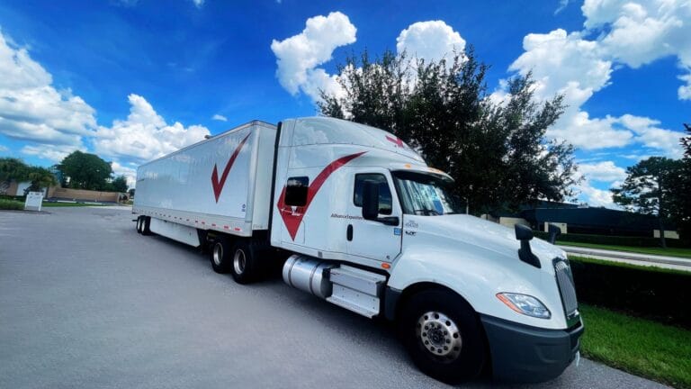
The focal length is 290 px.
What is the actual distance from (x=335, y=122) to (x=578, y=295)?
7.16 m

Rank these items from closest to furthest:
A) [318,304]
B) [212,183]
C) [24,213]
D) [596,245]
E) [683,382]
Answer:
1. [683,382]
2. [318,304]
3. [212,183]
4. [24,213]
5. [596,245]

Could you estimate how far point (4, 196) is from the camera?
33.6 m

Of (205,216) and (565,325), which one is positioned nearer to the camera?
(565,325)

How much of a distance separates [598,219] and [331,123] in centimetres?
5606

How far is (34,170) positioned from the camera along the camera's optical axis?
139 ft

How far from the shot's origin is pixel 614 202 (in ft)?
153

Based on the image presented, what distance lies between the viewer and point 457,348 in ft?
10.3

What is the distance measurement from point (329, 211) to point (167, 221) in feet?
28.9

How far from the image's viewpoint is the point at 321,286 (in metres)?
4.83

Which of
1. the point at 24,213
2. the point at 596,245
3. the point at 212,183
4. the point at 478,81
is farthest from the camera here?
the point at 596,245

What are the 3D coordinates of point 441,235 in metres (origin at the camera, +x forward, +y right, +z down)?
(3.70, 1.23, 0.52)

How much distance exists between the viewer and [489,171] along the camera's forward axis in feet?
27.9

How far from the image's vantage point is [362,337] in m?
4.35

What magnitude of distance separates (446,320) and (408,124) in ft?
26.3

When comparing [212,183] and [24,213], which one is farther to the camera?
[24,213]

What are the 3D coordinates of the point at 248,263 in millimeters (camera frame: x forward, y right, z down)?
(6457, -2162, 1539)

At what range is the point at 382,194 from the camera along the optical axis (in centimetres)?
439

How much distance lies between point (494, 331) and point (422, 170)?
241 cm

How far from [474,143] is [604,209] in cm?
5196

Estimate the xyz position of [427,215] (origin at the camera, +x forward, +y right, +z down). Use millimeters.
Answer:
(4105, 1170, 301)

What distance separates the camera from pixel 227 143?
7.43 metres

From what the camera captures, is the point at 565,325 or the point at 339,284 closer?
the point at 565,325
